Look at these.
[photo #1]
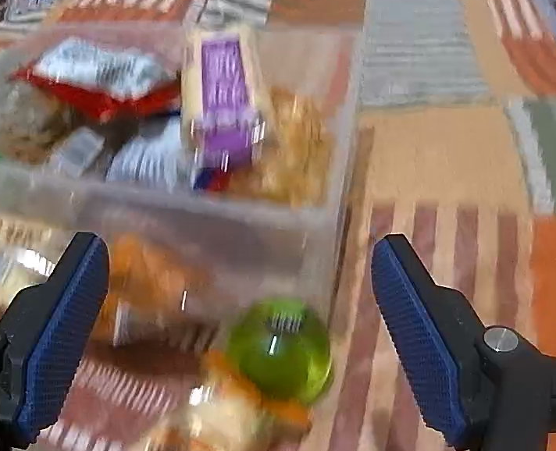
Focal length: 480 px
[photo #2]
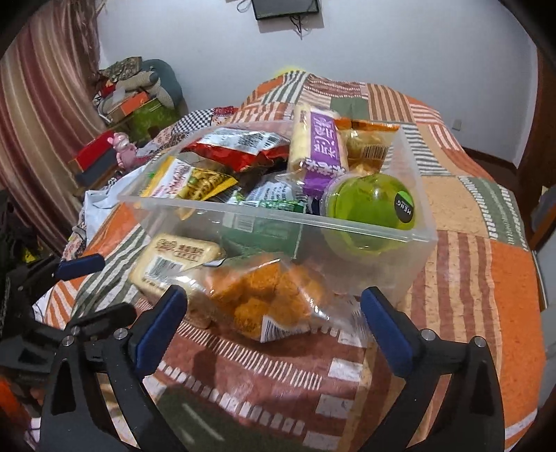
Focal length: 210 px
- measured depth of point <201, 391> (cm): 10.2
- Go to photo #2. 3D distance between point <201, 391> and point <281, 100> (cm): 58.9
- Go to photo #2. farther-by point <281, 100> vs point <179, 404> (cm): 39.3
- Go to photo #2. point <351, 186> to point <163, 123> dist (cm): 170.2
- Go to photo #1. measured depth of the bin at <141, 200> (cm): 19.2
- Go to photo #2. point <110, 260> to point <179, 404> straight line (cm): 20.8
